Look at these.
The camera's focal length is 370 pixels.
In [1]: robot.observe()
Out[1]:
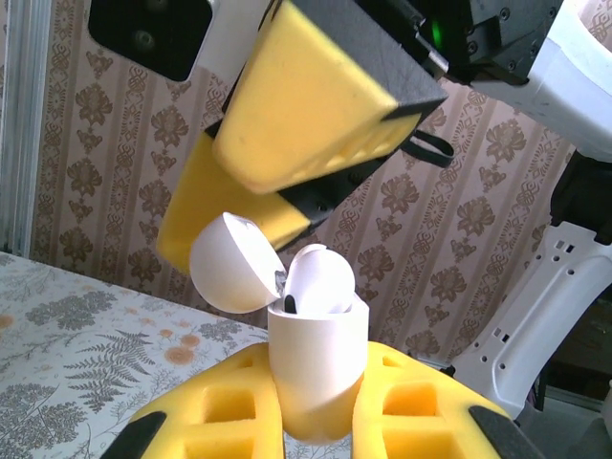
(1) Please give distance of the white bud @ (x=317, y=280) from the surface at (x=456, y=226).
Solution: 64.6 centimetres
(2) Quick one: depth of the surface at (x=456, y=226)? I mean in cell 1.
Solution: 66.5 centimetres
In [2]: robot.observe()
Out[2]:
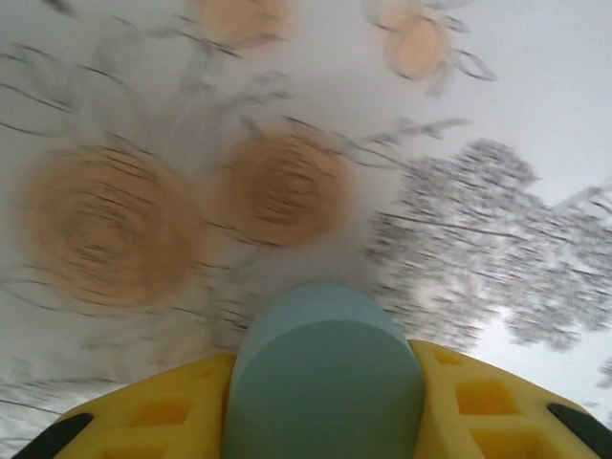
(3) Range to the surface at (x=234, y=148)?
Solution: 8.3 centimetres
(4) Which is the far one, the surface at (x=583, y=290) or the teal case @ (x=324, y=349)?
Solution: the surface at (x=583, y=290)
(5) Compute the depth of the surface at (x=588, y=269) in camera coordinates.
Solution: 10.2 centimetres
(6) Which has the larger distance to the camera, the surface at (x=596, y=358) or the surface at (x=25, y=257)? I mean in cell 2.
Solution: the surface at (x=596, y=358)
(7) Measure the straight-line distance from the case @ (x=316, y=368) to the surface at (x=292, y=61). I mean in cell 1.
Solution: 6.2 centimetres
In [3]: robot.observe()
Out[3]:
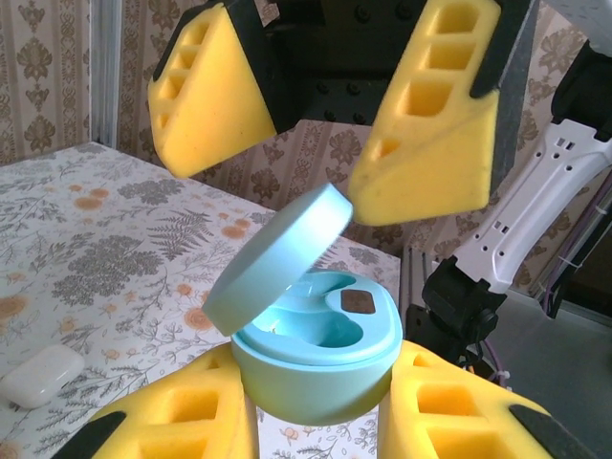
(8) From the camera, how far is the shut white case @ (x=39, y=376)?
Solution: 33.9 centimetres
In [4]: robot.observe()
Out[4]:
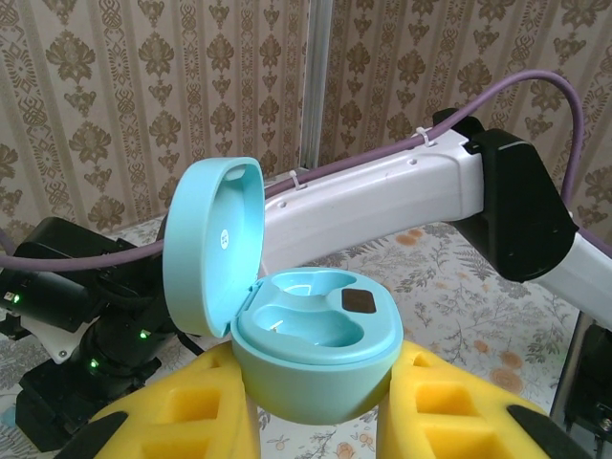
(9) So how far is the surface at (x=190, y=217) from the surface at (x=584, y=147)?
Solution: 80.3 centimetres
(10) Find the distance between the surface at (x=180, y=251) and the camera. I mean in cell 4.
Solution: 6.8 centimetres
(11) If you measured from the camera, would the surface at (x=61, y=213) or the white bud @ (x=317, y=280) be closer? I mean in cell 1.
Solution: the white bud @ (x=317, y=280)
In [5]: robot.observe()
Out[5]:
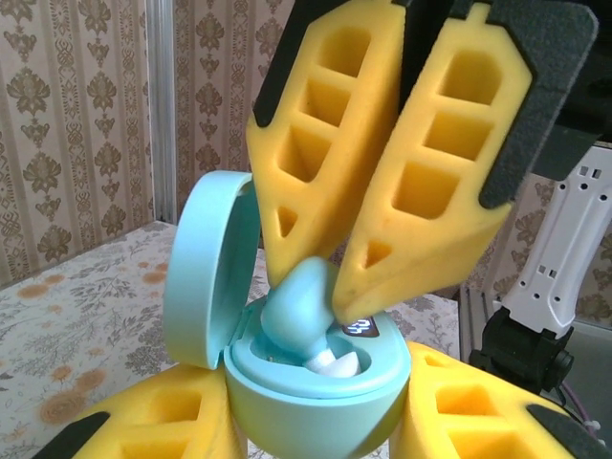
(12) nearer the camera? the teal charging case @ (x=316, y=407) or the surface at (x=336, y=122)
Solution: the teal charging case @ (x=316, y=407)
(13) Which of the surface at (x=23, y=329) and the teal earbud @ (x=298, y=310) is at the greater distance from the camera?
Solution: the surface at (x=23, y=329)
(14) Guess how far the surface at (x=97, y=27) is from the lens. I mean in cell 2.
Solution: 7.3 centimetres
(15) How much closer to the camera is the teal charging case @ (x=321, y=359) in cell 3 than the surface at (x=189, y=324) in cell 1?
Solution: 54.8 centimetres
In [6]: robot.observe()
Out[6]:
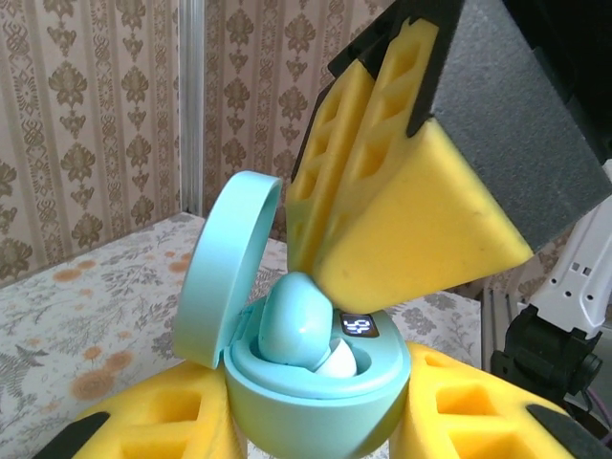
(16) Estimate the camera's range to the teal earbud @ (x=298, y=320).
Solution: 6.9 centimetres
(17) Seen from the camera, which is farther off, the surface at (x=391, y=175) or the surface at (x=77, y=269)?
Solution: the surface at (x=77, y=269)
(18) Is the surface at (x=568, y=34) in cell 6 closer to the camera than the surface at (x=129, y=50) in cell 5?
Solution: yes
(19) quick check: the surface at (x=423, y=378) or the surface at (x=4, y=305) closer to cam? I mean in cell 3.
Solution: the surface at (x=423, y=378)
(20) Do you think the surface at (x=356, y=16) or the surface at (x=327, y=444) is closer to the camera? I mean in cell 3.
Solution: the surface at (x=356, y=16)
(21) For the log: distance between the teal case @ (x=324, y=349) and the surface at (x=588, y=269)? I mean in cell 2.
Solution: 8.2 centimetres
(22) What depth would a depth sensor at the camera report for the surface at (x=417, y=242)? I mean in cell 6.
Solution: 7.0 centimetres
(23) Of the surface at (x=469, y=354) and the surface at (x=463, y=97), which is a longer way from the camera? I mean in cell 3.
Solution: the surface at (x=469, y=354)
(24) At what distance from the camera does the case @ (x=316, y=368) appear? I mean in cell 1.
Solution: 6.8 centimetres
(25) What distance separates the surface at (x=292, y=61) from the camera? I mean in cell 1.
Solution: 7.8 centimetres
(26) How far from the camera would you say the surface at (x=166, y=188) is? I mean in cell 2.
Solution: 8.4 centimetres
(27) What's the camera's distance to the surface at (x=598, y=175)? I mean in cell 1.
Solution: 35.0 centimetres
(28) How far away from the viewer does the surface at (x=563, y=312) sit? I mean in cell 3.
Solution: 75.6 centimetres
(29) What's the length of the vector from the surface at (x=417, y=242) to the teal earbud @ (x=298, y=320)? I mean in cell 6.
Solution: 2.7 centimetres
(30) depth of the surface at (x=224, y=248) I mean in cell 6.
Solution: 6.8 centimetres
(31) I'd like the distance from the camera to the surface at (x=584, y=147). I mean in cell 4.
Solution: 66.4 centimetres
